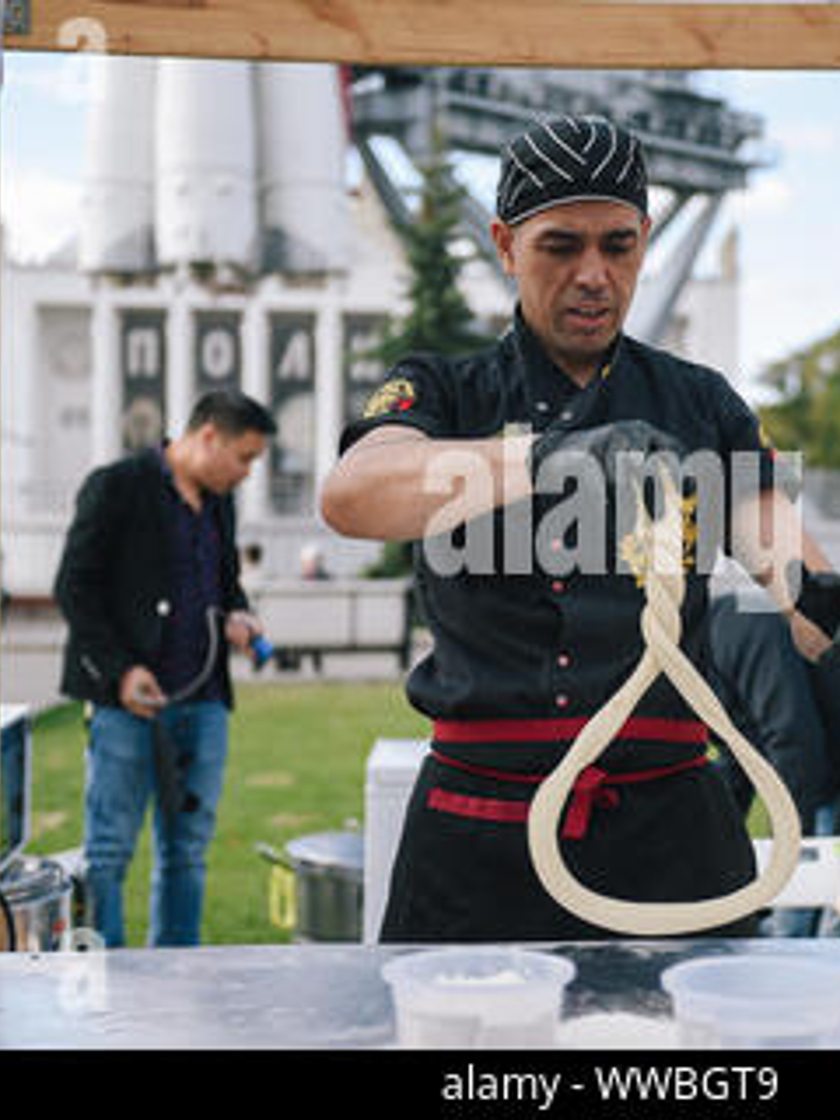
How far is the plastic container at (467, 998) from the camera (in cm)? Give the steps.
Edge pixels: (382, 975), (575, 975)
Physical size ≈ 20.9 cm
Size in pixels = 575 - 382 = 193 px
Focal length ≈ 1500 px
Depth = focal length × physical size / size in pixels = 1500 × 20.9 / 193 = 162.4 cm
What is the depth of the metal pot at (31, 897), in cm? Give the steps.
Edge pixels: (34, 855), (34, 952)
Physical size ≈ 26.6 cm
Size in pixels = 952 - 855 = 97 px
Depth = focal length × physical size / size in pixels = 1500 × 26.6 / 97 = 411.3 cm
